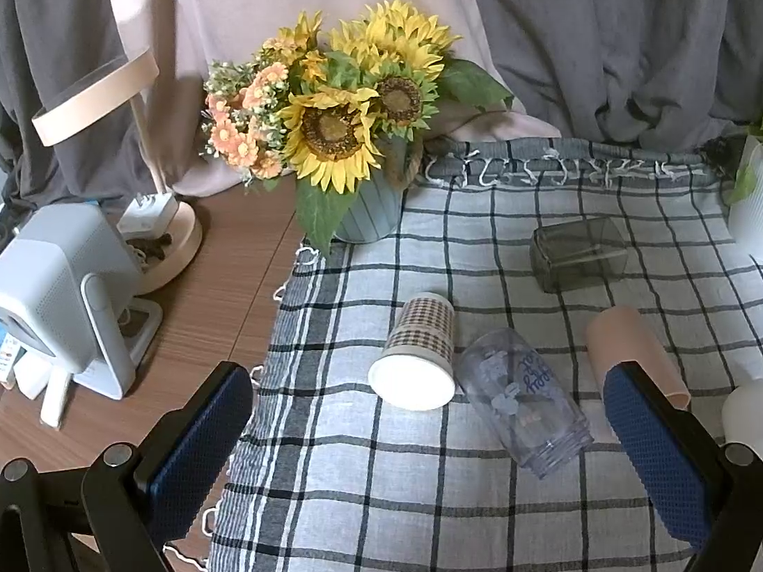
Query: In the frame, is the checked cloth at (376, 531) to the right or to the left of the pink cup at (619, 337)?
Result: left
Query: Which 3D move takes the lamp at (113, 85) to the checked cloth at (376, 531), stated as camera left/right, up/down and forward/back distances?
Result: 29.1 cm to the right, 39.8 cm down, 5.4 cm back
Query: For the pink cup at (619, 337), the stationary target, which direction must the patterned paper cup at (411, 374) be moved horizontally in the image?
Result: right
